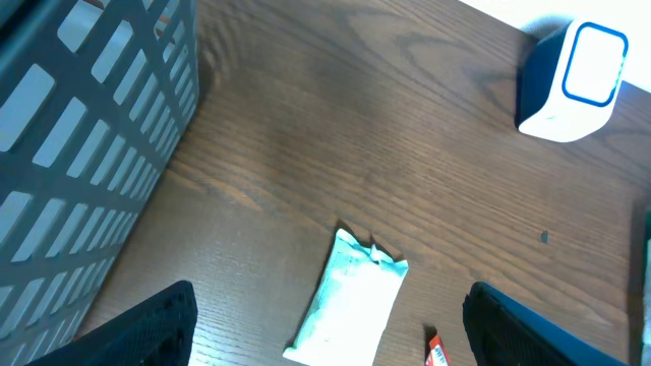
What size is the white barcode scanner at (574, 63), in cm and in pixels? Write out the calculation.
Real size ≈ 13.6 cm
Edges: (555, 140), (585, 22)
Size in the image = √((585 - 555)² + (140 - 22)²) = 122 px
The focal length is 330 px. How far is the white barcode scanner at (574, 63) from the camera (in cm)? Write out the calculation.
Distance from the camera = focal length × real size / size in the image = 330 × 13.6 / 122 = 36.8 cm
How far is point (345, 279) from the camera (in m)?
0.325
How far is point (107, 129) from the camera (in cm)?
14.7
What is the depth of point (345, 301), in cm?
32.0
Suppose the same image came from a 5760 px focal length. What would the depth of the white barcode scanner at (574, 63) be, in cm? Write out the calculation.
Distance from the camera = focal length × real size / size in the image = 5760 × 13.6 / 122 = 642.1 cm
